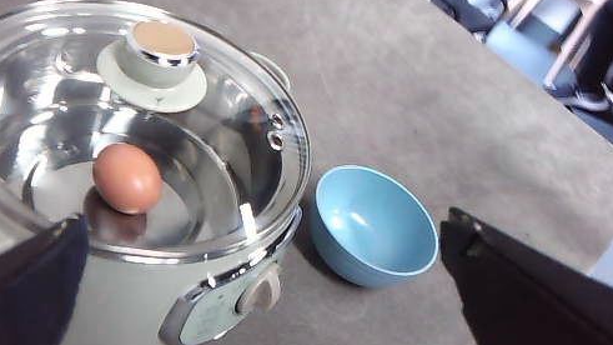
Told to pick the object farther right in the photo, which should the robot choose: the egg located at (127, 181) or the lid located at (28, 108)?
[A] the egg
[B] the lid
[A] the egg
Listing the egg located at (127, 181) and the round knob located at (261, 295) by position from left to right, someone accidentally reversed the order. Which ended up first, the egg located at (127, 181) or the round knob?
[A] the round knob
[B] the egg
[A] the round knob
Starting your eye at the lid in the image and moving it to the round knob, does your gaze move right or left?
[A] left
[B] right
[B] right
If you spun the picture half a turn, which of the round knob or the lid would sit higher in the frame?
[A] the lid
[B] the round knob
[B] the round knob
